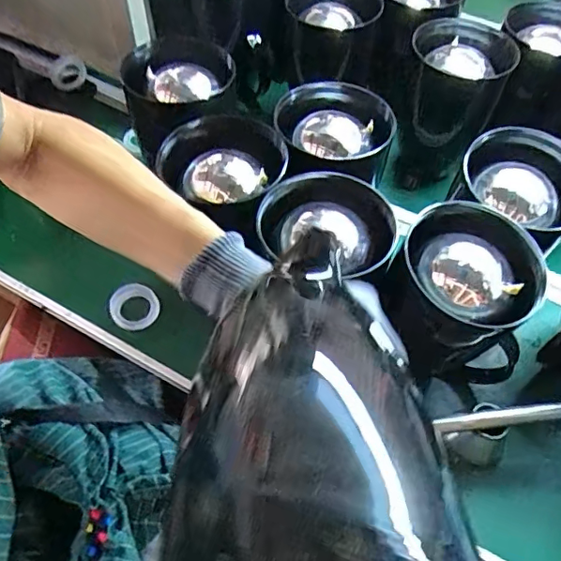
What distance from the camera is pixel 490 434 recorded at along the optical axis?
20.44 inches

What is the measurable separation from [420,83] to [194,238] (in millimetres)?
463

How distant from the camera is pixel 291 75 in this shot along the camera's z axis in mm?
805

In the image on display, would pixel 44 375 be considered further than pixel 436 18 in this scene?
No

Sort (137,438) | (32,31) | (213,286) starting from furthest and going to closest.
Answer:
(32,31) > (137,438) > (213,286)

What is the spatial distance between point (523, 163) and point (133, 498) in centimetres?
51.0

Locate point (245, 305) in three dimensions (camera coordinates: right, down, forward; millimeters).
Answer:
(-22, 16, 336)

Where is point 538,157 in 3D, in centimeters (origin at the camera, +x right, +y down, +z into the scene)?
(27.3, -13.0, 57.3)

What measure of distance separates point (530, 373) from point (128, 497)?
0.46 metres

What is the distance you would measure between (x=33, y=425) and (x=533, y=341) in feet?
1.82

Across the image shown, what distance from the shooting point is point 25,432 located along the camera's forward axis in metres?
0.43

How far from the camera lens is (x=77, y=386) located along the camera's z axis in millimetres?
522

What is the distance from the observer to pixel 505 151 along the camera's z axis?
0.58 meters

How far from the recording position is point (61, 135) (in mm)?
394

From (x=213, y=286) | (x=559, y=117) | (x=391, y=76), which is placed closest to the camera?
(x=213, y=286)

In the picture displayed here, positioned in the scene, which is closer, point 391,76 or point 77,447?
point 77,447

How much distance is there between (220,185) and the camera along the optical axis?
570 mm

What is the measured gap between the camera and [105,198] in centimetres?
39.2

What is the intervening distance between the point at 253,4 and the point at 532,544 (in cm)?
76.5

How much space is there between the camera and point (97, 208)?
40.1cm

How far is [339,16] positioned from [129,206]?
48.7 centimetres

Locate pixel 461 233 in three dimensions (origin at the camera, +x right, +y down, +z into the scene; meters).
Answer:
(0.168, -0.044, 0.501)
